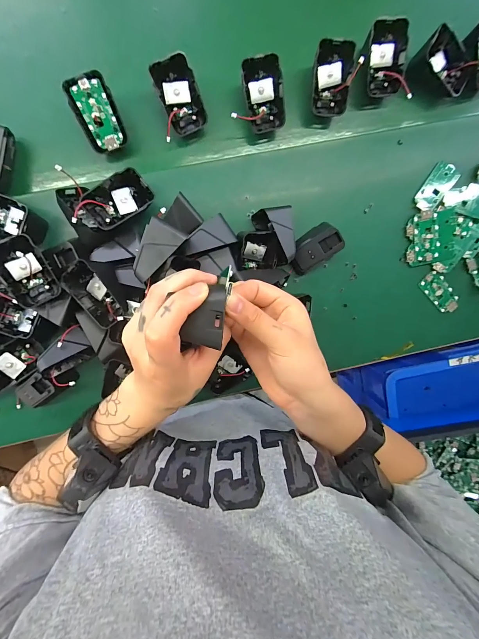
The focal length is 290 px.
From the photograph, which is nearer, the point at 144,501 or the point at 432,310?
the point at 144,501

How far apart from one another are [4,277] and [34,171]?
5.60 inches

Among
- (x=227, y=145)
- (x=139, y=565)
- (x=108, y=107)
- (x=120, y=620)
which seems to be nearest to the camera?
(x=120, y=620)

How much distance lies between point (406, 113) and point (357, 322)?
0.883 feet

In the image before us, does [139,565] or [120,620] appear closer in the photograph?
[120,620]

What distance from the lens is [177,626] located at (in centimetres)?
15.4

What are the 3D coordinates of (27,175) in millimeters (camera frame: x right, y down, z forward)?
(-252, -171, 347)

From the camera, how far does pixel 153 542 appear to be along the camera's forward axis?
0.190 metres

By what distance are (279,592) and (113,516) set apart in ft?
0.412

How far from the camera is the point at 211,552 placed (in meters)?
0.184

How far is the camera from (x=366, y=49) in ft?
1.098

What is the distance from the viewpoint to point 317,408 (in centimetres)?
24.4

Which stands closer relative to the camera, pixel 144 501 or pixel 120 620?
pixel 120 620

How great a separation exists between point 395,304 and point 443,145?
0.207 m

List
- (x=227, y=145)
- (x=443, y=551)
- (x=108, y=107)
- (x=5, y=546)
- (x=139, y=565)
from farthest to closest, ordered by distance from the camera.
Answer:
(x=227, y=145) > (x=108, y=107) > (x=5, y=546) > (x=443, y=551) > (x=139, y=565)

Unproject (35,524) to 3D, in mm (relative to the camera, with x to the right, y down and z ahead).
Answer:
(-188, 188, 269)

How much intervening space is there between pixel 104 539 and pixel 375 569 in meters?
0.178

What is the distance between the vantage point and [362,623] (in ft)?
0.508

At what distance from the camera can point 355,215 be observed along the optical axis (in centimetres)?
38.6

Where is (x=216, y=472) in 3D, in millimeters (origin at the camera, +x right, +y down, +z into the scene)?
(-20, 131, 251)

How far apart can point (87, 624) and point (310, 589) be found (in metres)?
0.128

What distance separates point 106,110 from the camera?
0.318m

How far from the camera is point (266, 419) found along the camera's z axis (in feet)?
1.057
